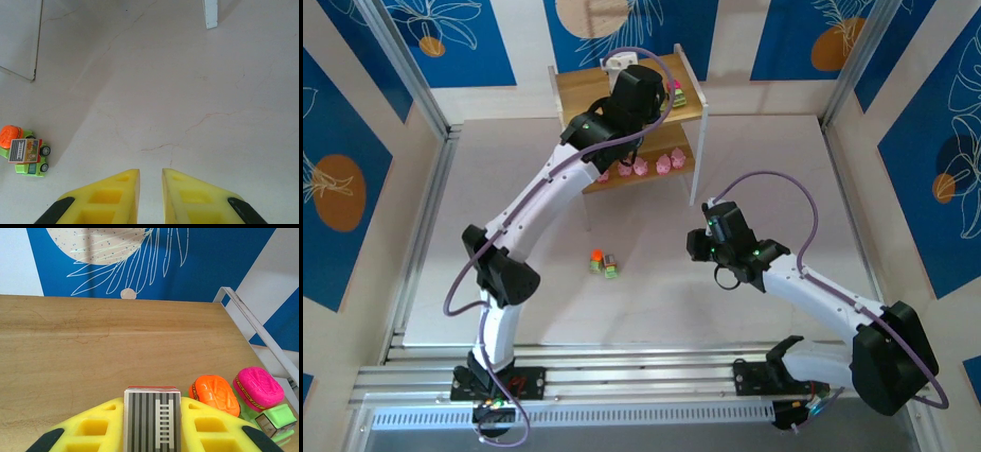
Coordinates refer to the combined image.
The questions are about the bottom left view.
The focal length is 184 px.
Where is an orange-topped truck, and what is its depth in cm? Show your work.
Location: (214, 389)
Opposite edges: (194, 382), (237, 400)
Span in pixels = √((237 − 194)² + (400 − 382)²) = 47 px
Actual span ≈ 2.7 cm
Distance from the camera = focal length × actual span ÷ span in pixels = 184 × 2.7 ÷ 47 = 10.6 cm
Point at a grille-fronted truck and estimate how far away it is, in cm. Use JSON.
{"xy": [152, 428], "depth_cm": 8.2}
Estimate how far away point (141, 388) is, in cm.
9.9
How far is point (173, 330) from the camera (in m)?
0.19
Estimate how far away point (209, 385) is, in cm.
11.2
